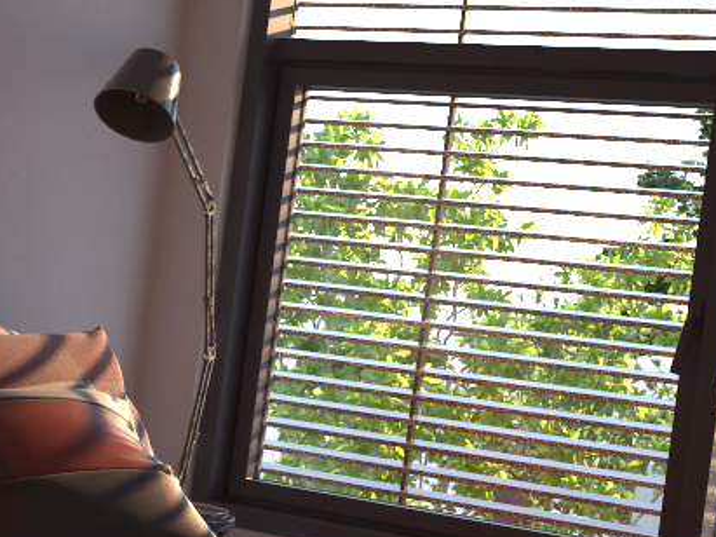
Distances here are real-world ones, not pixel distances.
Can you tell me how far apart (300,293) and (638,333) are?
41.4 inches

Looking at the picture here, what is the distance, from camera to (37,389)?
3032mm

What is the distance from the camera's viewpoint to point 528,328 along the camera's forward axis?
13.9 ft

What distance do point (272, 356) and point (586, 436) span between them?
102cm

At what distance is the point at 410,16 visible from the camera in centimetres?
452

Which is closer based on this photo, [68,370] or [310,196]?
[68,370]

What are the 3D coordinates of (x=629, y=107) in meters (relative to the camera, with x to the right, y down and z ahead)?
(0.73, -0.43, 4.17)

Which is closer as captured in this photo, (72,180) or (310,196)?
(72,180)

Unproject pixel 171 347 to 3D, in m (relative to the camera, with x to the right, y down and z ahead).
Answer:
(-0.55, 0.24, 4.58)

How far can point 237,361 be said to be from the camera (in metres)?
4.61

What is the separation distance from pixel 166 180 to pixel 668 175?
1496mm

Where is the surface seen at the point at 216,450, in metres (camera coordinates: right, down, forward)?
(-0.42, 0.54, 4.55)

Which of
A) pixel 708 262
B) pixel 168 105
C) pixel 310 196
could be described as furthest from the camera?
pixel 310 196

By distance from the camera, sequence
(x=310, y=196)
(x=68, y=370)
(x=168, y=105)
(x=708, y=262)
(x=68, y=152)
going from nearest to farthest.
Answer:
1. (x=68, y=370)
2. (x=168, y=105)
3. (x=708, y=262)
4. (x=68, y=152)
5. (x=310, y=196)

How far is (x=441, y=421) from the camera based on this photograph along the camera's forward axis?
171 inches

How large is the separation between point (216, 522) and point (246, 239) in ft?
3.11

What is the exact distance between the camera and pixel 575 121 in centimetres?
424

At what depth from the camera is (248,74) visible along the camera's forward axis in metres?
4.61

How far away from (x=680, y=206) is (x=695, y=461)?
685 millimetres

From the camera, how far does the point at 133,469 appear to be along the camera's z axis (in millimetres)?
2844

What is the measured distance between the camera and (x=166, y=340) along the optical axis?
4593 millimetres

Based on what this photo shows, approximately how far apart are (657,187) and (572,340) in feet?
1.54
